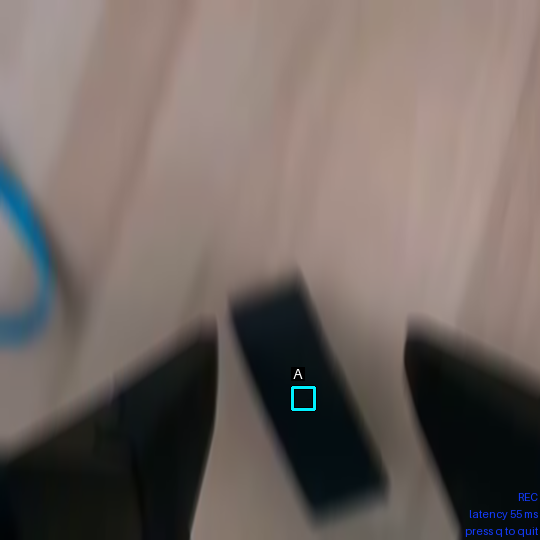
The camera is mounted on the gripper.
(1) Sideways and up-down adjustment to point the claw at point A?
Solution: left 0.1 inches; down 0.5 inches
